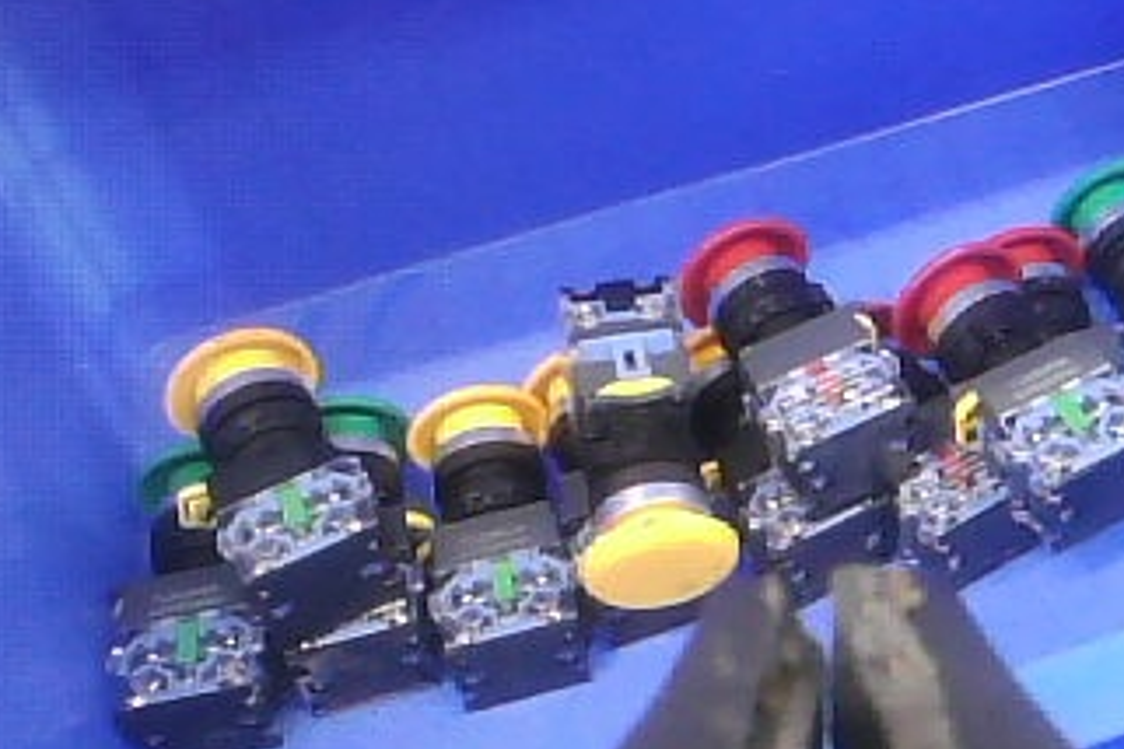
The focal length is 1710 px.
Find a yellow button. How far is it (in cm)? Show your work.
Pixel: (663, 551)
Edges: (583, 556), (737, 556)
Apparent size = 737 - 583 = 154 px
True size ≈ 3.7 cm
Distance from the camera = focal length * true size / apparent size = 1710 * 3.7 / 154 = 41.1 cm
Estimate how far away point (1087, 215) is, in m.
0.493
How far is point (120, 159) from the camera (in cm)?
48.5
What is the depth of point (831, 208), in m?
0.543
